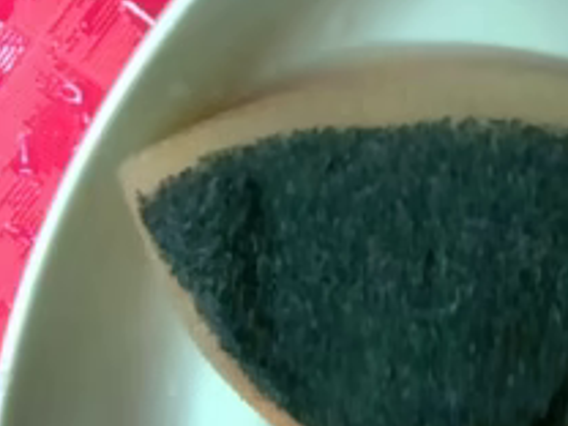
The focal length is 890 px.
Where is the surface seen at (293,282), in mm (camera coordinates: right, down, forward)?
(1, 7, 86)

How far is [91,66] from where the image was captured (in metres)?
0.10

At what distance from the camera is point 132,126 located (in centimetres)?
9.1

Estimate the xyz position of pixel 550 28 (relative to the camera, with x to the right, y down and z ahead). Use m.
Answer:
(0.028, -0.020, 0.090)

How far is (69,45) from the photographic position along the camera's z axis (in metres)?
0.10

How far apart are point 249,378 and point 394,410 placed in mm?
15

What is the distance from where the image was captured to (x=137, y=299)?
3.81 inches

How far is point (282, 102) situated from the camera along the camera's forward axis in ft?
0.30

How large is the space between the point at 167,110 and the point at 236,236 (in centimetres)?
1.5

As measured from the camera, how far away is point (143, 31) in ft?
0.32

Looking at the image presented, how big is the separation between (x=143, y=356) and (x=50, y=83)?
0.03 metres

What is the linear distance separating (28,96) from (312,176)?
0.03 metres

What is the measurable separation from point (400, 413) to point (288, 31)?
0.130 feet

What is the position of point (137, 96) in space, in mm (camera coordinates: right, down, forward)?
(-14, -11, 90)

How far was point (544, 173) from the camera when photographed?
0.268 ft

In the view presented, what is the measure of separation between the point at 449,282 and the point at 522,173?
0.01 metres

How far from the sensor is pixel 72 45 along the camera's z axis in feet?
0.32

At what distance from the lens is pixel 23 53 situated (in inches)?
3.88
